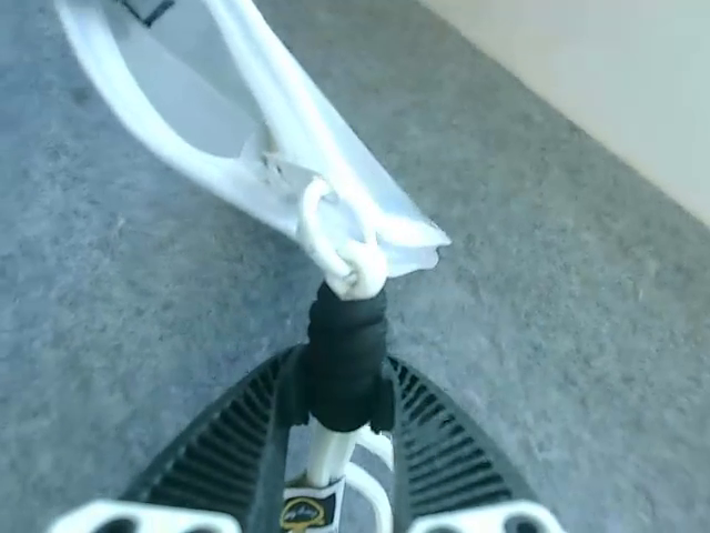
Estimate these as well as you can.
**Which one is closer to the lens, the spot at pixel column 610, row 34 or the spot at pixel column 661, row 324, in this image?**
the spot at pixel column 661, row 324

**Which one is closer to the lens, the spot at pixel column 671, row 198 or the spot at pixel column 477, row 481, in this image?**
the spot at pixel column 477, row 481

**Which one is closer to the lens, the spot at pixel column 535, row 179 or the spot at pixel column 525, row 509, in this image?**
the spot at pixel column 525, row 509

